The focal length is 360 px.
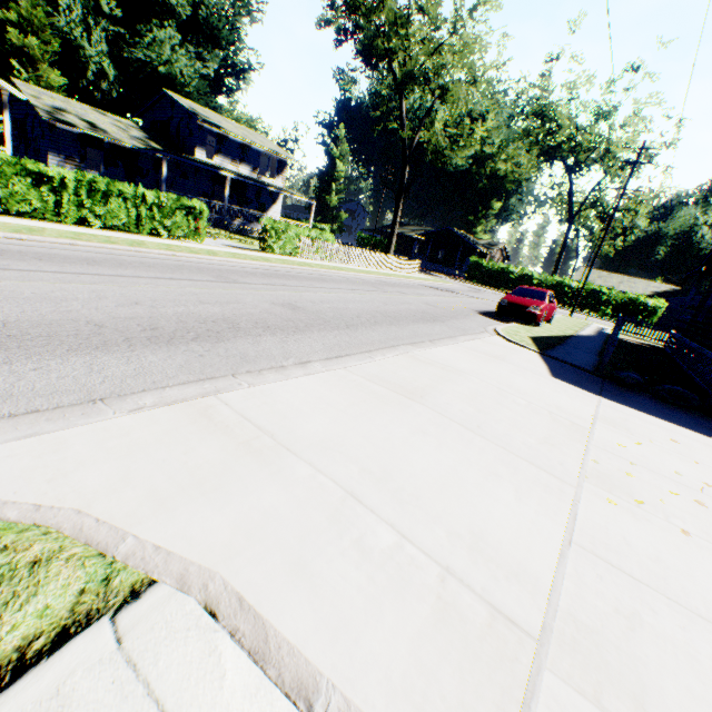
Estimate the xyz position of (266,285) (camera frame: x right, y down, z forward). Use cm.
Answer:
(-266, -209, 1055)

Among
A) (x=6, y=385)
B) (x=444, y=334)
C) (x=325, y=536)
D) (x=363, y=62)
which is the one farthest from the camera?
(x=363, y=62)

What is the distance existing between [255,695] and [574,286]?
45.7 meters

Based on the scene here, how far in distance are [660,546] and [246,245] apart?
22479mm

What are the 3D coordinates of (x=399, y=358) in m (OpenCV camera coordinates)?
(0.80, 0.05, 6.48)

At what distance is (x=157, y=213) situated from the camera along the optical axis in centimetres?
1408

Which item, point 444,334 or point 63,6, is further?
point 63,6

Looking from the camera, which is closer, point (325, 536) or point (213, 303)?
point (325, 536)

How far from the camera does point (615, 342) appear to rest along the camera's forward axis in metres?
9.11

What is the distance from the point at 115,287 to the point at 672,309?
179 ft

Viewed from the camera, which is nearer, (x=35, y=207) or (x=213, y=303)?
(x=213, y=303)

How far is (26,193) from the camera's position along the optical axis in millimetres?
11008

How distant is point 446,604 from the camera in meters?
2.09

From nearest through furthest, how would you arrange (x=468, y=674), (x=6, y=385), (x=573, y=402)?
(x=468, y=674) < (x=6, y=385) < (x=573, y=402)

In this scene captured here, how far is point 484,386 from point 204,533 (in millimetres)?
4997

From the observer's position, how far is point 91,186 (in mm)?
12250

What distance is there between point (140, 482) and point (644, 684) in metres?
3.18

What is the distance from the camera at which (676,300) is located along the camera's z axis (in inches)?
1631

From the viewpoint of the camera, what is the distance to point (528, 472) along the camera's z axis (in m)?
3.76

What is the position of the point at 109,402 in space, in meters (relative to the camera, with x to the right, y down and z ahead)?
(-2.21, 0.41, 3.20)

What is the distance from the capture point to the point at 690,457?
5289 millimetres

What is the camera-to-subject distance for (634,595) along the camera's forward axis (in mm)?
2512

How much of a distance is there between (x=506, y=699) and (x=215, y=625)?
143 centimetres
